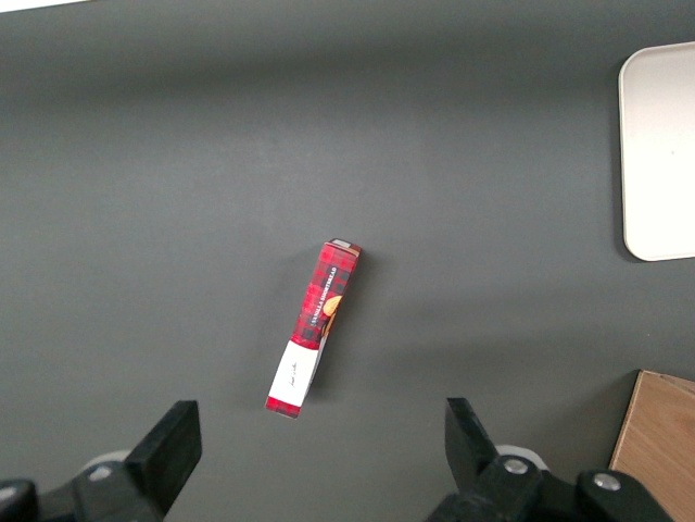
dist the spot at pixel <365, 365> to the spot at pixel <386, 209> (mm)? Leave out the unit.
213
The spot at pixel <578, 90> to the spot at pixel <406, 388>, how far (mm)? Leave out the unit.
443
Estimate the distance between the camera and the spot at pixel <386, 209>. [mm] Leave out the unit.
548
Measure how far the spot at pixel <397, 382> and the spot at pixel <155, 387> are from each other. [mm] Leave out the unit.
339
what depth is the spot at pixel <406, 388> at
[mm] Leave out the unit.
577
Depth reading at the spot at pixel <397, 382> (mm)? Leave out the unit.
576
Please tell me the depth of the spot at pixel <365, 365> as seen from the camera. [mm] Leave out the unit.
574
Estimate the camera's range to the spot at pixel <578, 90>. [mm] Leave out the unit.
524
